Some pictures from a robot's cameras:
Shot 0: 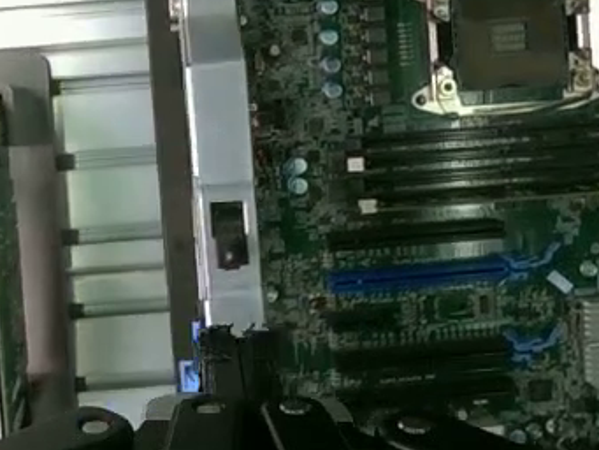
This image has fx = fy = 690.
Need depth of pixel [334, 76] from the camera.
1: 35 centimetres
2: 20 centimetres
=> 1
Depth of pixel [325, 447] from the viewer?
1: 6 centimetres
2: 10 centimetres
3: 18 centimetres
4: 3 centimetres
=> 2
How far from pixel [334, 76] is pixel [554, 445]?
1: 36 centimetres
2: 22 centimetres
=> 2
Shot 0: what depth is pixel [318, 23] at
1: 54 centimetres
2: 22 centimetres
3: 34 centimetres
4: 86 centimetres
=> 3
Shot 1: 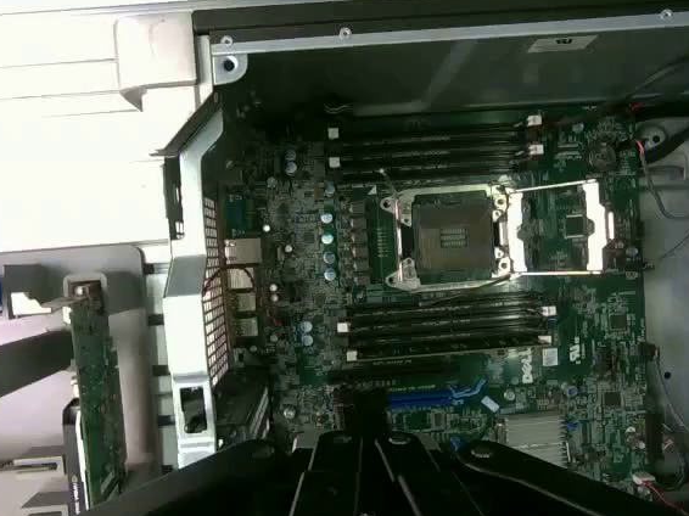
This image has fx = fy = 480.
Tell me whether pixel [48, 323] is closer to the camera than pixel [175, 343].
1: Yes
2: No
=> 2
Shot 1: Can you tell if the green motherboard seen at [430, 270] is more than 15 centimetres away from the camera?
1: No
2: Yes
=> 2
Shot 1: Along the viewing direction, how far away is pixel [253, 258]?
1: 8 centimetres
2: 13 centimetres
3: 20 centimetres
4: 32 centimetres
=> 4
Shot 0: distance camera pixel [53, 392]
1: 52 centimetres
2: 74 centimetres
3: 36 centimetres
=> 3
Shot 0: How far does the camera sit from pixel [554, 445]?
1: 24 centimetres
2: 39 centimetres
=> 2
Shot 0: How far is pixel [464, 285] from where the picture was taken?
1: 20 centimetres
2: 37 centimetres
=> 2
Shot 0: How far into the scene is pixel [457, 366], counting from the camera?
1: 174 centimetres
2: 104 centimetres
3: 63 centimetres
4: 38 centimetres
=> 4
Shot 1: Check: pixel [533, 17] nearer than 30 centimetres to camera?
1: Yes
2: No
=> 1
